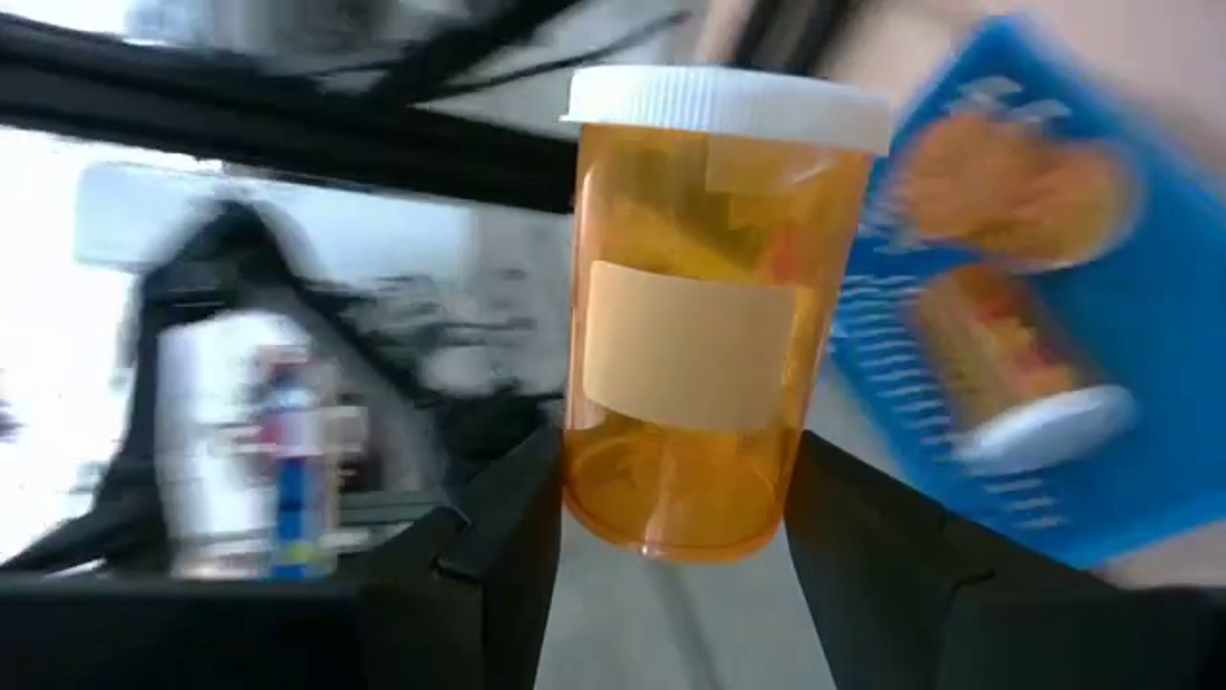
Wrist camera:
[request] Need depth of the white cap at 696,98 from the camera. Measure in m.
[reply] ~0.070 meters.
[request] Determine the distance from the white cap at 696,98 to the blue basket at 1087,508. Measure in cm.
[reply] ~19.9 centimeters.
